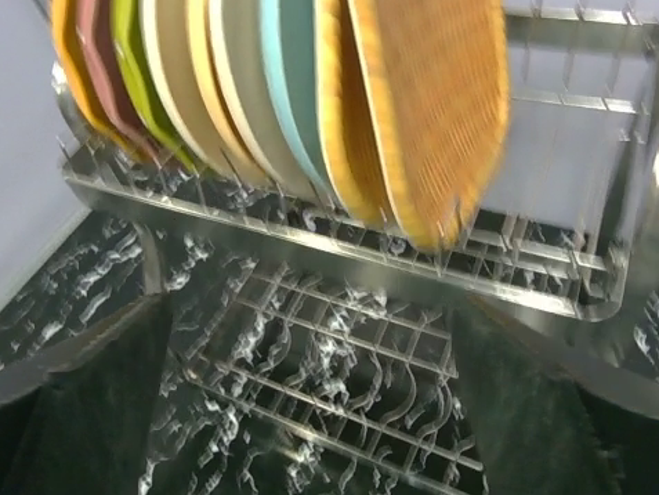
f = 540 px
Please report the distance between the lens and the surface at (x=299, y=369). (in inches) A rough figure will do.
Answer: The depth is 26in.
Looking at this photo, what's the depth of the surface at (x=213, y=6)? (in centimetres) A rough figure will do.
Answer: Approximately 25cm.
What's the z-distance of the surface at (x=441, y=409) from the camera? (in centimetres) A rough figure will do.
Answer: I'd say 60cm.
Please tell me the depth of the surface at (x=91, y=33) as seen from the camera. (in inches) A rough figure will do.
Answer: I'd say 12in.
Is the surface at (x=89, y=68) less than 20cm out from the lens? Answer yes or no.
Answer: no
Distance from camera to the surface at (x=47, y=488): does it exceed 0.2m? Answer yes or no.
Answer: no
